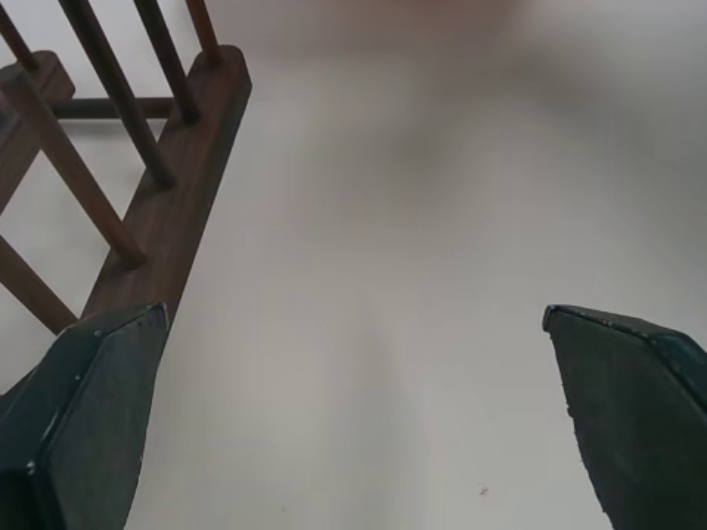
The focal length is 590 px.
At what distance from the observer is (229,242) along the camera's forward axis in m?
0.20

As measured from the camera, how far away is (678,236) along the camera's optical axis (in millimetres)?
185

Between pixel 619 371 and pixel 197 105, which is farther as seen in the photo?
pixel 197 105

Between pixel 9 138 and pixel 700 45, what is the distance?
27.2 centimetres

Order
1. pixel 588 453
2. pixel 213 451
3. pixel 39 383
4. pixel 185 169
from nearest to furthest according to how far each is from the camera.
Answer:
pixel 39 383
pixel 588 453
pixel 213 451
pixel 185 169

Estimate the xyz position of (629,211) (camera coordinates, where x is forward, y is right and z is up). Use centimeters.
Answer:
(19.2, 8.7, 1.7)

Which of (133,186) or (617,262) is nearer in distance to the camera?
(617,262)

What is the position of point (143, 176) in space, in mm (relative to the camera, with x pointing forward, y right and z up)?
(198, -73, 31)

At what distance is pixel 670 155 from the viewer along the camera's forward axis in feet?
0.67

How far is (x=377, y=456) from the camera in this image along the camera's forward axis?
15.3 centimetres

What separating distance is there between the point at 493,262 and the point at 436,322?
28 mm

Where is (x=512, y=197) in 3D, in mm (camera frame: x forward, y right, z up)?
(199, 52, 22)

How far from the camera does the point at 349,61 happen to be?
250 mm

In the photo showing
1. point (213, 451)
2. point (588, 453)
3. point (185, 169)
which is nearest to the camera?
point (588, 453)

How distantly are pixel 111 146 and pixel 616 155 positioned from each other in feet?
0.63

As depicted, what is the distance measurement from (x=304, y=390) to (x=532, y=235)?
8.6 centimetres

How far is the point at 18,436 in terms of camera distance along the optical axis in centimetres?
6.0

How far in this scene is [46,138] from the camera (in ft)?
0.43

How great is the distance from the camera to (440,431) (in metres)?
0.16

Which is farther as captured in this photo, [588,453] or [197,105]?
[197,105]

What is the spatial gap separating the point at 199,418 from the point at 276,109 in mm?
130

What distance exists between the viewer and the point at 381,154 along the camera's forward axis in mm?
216

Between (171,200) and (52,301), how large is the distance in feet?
0.21
